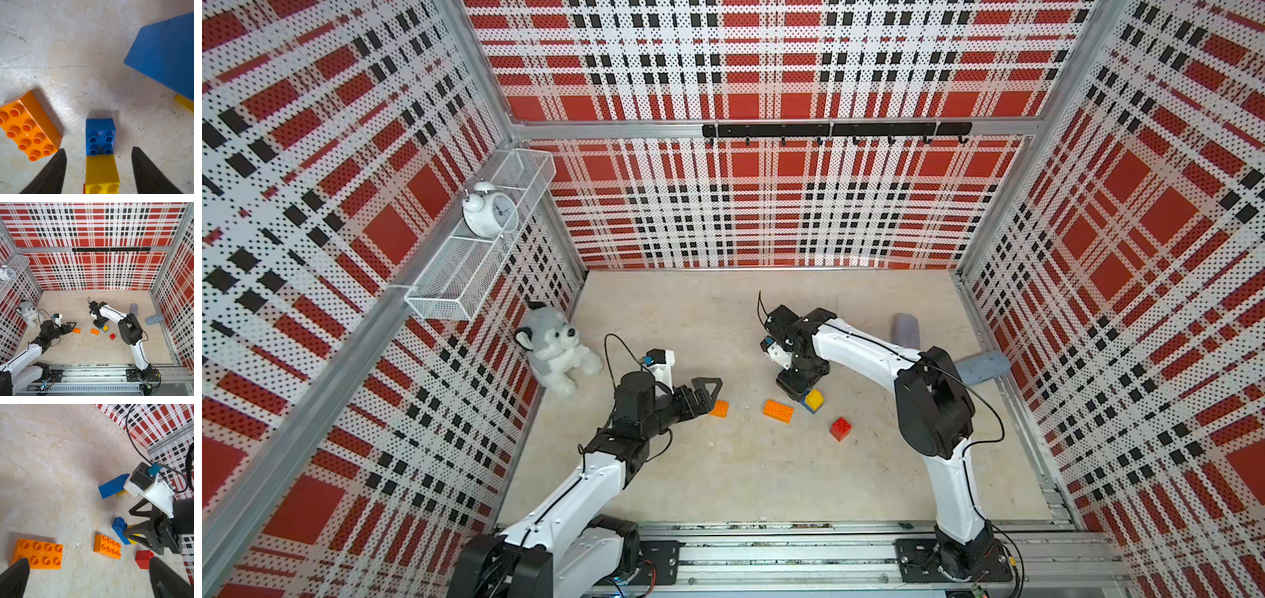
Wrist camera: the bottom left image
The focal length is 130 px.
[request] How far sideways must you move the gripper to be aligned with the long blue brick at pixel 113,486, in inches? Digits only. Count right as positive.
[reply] +2.4
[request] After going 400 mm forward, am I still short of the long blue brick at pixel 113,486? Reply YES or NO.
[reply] NO
